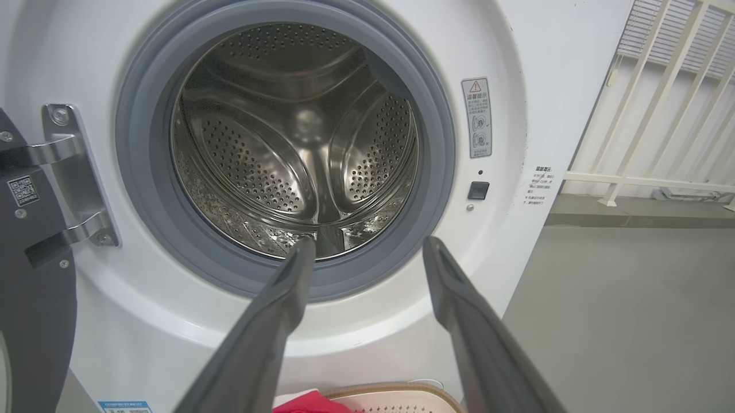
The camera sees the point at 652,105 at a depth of 124 centimeters.
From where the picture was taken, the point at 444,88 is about 27 centimeters away.
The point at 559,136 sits 29 centimeters from the camera.
